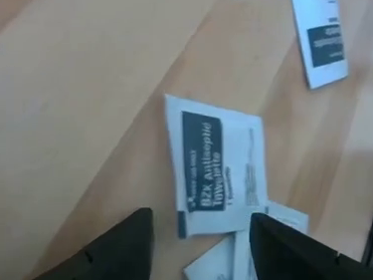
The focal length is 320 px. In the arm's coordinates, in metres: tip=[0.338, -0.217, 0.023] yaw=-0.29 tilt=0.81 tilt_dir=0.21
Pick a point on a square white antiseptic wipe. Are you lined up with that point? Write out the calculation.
Square white antiseptic wipe: at (217, 171)
Spot straight below the gripper: (181, 222)
Offset right in the picture ≈ 0.017 m
Offset up in the picture ≈ 0.018 m
Picture right, in the arm's axes = (cos(yaw), sin(yaw)) = (cos(-0.29), sin(-0.29)) = (0.958, -0.286)
Picture up, in the arm's axes = (-sin(yaw), cos(yaw)) = (0.286, 0.958)
Move = offset right × picture right + offset up × picture up = 0.017 × (0.958, -0.286) + 0.018 × (0.286, 0.958) = (0.021, 0.012) m
New position = tip + move = (0.338, -0.217) + (0.021, 0.012) = (0.359, -0.205) m
Distance to move = √(0.021² + 0.012²) = 0.024 m
Lined up (within 0.02 m)? 0.024 ≥ 0.02, so no
